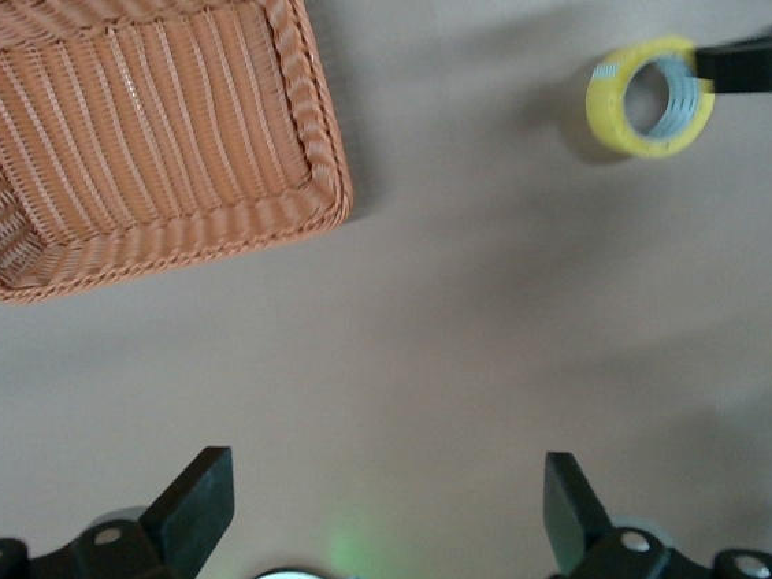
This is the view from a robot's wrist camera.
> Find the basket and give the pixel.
[315, 136]
